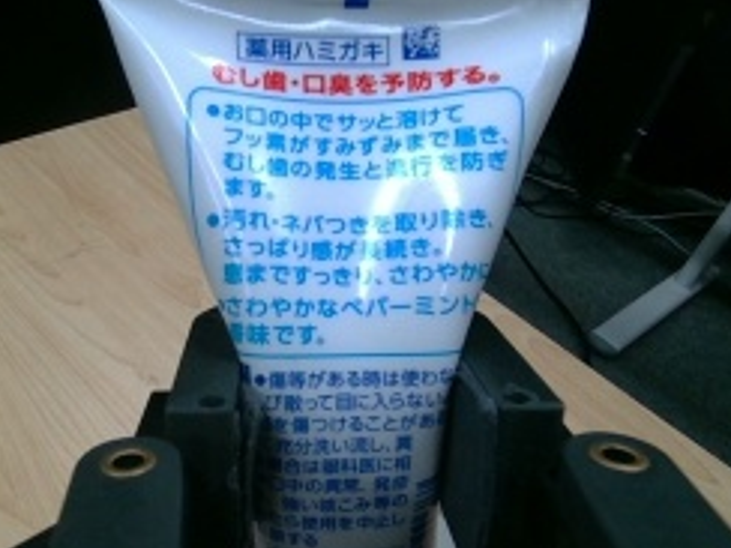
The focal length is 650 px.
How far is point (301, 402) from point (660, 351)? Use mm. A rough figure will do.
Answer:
1645 mm.
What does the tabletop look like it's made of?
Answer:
It seems to be made of light wood or a wood-look laminate.
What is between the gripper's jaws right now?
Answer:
A white toothpaste tube with Japanese text
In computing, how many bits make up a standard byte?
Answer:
Eight bits
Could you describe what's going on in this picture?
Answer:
A white tube printed with Japanese text in blue and red is upright between two black gripper jaws. Behind it is a light wood-grain tabletop, and to the right there is a dark floor with some cables and a grey metal-looking leg.
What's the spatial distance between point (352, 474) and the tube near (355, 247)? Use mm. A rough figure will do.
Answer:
29 mm.
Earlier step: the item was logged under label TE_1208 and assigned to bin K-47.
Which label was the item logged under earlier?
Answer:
TE_1208
